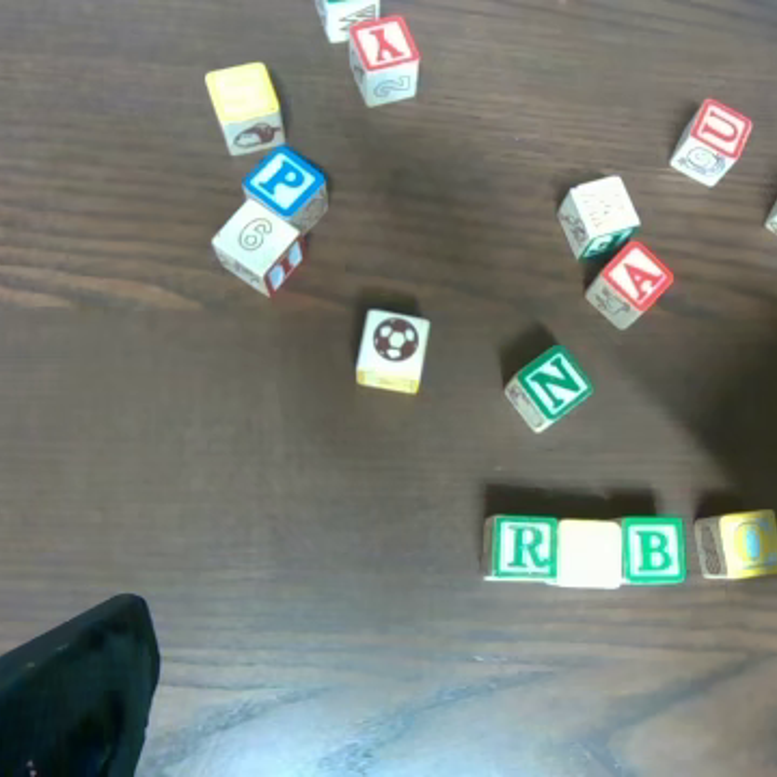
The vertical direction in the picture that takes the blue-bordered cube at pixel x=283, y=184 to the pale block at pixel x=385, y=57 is up.
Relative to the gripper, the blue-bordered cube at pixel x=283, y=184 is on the left.
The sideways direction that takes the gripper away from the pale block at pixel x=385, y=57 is right.
